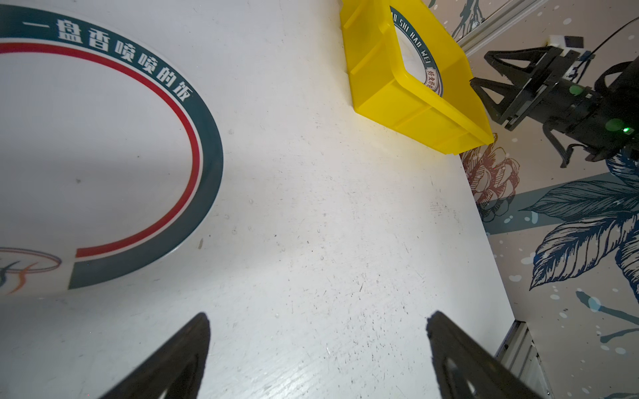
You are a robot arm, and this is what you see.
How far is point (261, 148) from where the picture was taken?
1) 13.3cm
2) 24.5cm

2)

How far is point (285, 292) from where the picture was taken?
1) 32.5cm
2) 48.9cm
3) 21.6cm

3)

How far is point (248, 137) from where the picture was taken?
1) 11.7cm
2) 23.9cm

2)

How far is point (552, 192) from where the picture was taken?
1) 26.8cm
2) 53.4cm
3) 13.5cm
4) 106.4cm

2)

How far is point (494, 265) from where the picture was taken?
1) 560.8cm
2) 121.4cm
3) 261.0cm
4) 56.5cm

4)

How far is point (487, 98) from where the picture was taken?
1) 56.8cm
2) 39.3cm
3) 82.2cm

2)

